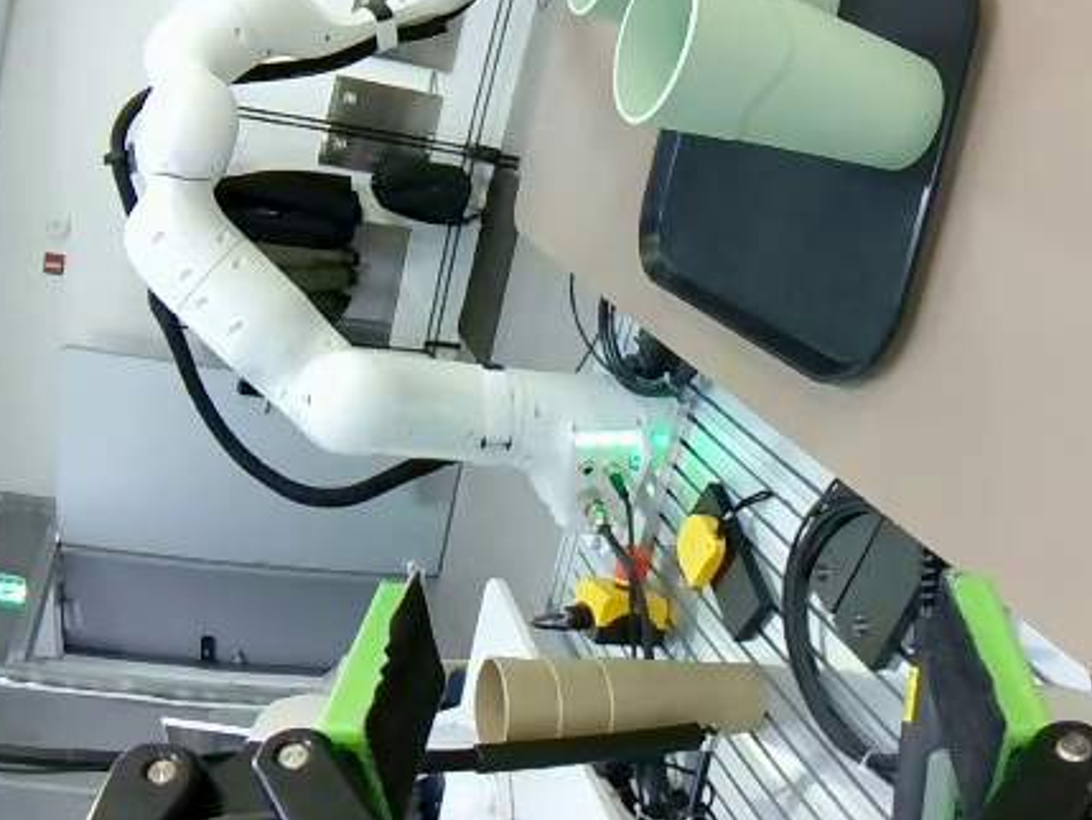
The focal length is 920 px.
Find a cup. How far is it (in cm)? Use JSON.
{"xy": [726, 57], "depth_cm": 39.8}
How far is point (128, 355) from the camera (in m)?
3.837
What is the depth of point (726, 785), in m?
0.807
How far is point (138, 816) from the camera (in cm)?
8.8
